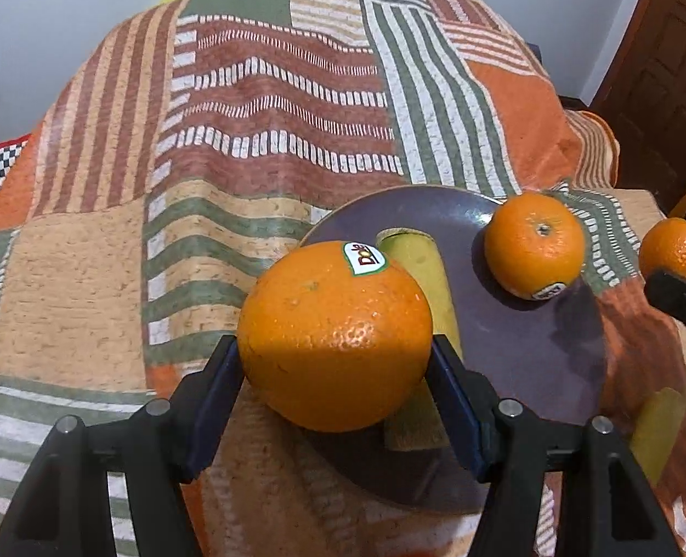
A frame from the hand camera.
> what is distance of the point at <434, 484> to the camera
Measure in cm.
Roughly 12.7 cm
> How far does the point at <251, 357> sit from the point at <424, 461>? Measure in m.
Roughly 0.095 m
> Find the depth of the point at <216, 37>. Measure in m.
Roughly 0.211 m
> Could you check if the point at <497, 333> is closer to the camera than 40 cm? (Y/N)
Y
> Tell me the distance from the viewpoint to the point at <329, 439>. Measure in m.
Roughly 0.134 m
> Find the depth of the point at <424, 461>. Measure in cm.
Roughly 13.4 cm
